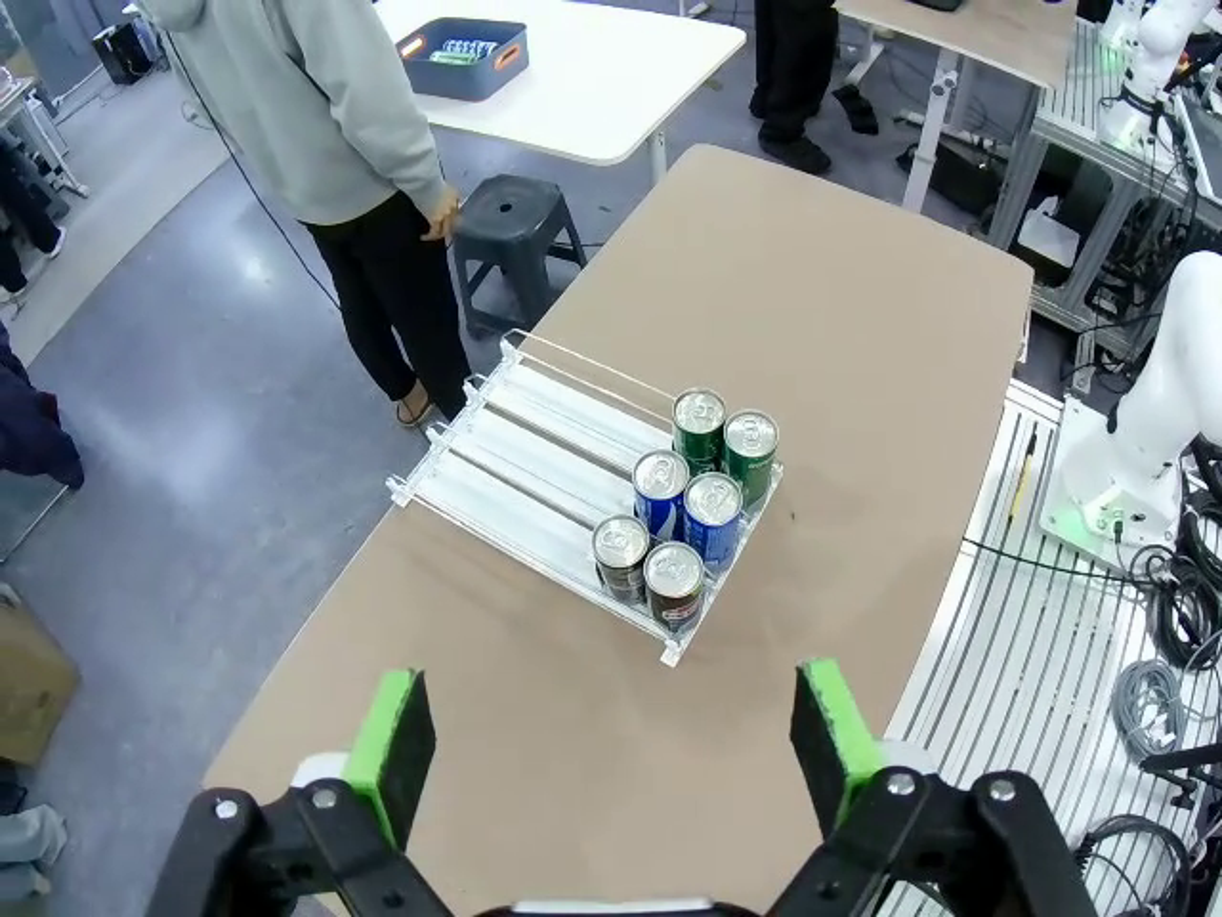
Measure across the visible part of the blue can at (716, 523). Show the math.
Real size ≈ 4.7 cm
Edges: (684, 523), (737, 523)
Size in the image = 737 - 684 = 53 px
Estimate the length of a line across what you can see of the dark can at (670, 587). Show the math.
Real size ≈ 4.6 cm
Edges: (648, 587), (701, 587)
Size in the image = 701 - 648 = 53 px
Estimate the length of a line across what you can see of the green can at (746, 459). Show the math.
Real size ≈ 4.7 cm
Edges: (724, 459), (774, 459)
Size in the image = 774 - 724 = 50 px
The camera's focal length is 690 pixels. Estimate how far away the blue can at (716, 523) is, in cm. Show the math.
Distance from the camera = focal length × real size / size in the image = 690 × 4.7 / 53 = 61.2 cm
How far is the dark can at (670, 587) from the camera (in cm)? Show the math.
Distance from the camera = focal length × real size / size in the image = 690 × 4.6 / 53 = 59.9 cm
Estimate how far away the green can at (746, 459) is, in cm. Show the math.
Distance from the camera = focal length × real size / size in the image = 690 × 4.7 / 50 = 64.9 cm
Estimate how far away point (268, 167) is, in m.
1.020
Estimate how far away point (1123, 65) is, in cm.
150.7
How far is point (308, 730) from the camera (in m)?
0.654
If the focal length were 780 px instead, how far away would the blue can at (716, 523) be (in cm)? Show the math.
Distance from the camera = focal length × real size / size in the image = 780 × 4.7 / 53 = 69.2 cm
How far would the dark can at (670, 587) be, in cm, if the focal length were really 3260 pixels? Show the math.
Distance from the camera = focal length × real size / size in the image = 3260 × 4.6 / 53 = 282.9 cm
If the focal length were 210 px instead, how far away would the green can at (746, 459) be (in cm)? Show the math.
Distance from the camera = focal length × real size / size in the image = 210 × 4.7 / 50 = 19.7 cm
